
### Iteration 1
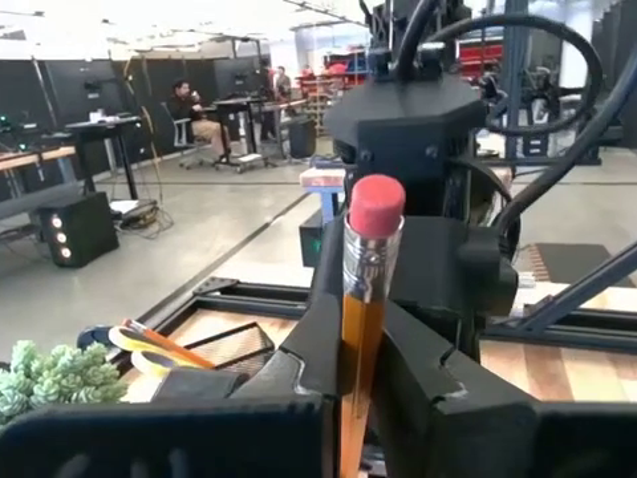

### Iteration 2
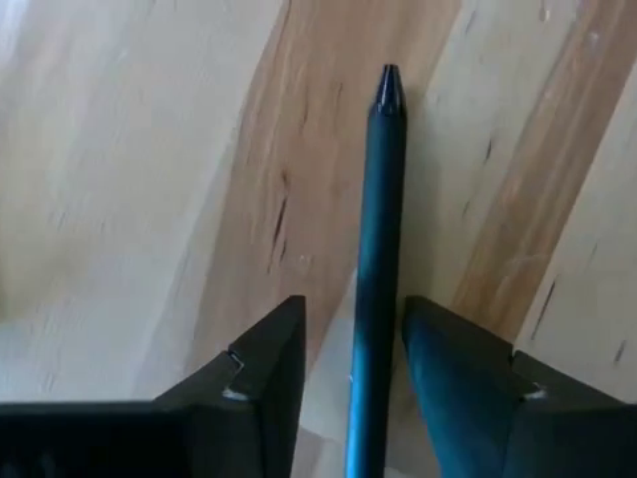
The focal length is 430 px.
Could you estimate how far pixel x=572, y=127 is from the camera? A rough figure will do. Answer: About 0.1 meters
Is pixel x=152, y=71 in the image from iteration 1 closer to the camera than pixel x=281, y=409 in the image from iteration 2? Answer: No
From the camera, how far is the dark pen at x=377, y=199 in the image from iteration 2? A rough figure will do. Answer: About 0.1 meters
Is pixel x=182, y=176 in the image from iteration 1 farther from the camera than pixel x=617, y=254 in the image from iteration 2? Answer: Yes
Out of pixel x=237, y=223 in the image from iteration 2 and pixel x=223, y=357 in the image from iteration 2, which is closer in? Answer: Pixel x=223, y=357 in the image from iteration 2
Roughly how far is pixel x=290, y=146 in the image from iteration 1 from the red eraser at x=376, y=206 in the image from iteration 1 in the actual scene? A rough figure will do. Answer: About 5.5 meters
